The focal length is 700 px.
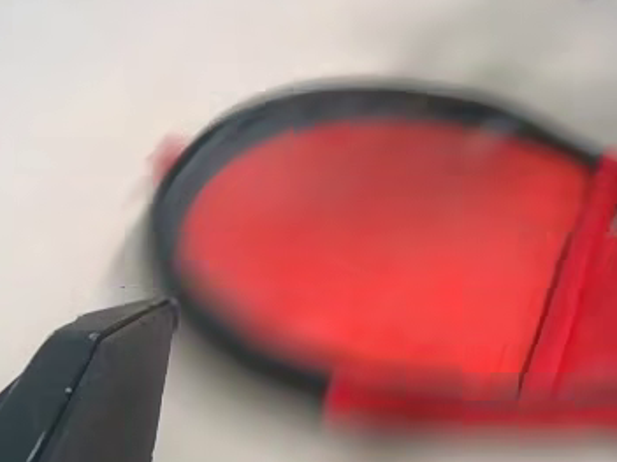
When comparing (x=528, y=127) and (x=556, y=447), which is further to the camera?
(x=528, y=127)

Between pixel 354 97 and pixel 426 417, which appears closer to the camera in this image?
pixel 426 417

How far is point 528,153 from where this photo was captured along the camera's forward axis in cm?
28.4

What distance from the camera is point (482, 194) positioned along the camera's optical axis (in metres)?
0.267

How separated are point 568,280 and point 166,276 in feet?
0.444

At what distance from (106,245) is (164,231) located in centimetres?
2.7

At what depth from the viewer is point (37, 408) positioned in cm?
6.8

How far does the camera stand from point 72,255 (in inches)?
10.40

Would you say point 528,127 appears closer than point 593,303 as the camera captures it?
No

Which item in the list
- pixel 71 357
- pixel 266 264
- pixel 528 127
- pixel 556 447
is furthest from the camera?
pixel 528 127

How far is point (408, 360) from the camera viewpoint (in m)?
0.205

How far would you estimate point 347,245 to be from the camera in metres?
0.248

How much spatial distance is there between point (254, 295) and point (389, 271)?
0.047 metres

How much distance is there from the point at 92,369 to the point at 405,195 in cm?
20.6

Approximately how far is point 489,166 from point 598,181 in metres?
0.043

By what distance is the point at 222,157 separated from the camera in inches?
11.28

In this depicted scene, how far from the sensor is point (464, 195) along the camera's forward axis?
26.7cm

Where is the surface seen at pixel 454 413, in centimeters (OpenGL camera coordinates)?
(4.2, -5.2, -19.3)

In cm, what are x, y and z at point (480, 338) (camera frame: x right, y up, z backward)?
(5.3, -3.3, -21.0)

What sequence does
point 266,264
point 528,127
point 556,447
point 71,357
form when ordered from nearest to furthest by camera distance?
point 71,357
point 556,447
point 266,264
point 528,127

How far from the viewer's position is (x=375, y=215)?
260 millimetres

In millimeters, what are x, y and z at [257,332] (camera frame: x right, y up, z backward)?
(-16, -32, -216)
